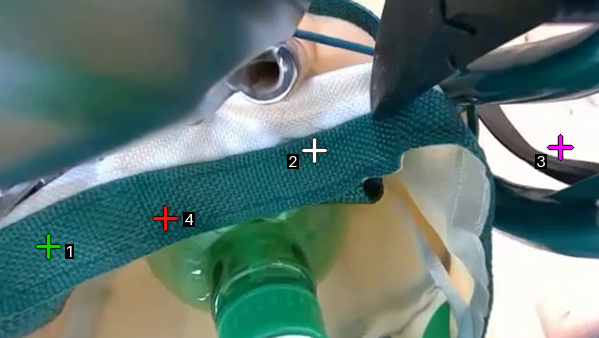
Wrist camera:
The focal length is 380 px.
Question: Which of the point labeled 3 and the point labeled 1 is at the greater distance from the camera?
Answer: The point labeled 3

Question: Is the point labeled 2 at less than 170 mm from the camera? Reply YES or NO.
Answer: YES

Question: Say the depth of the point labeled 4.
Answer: 101 mm

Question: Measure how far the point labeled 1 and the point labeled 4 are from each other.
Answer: 32 mm

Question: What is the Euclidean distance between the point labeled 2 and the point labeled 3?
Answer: 240 mm

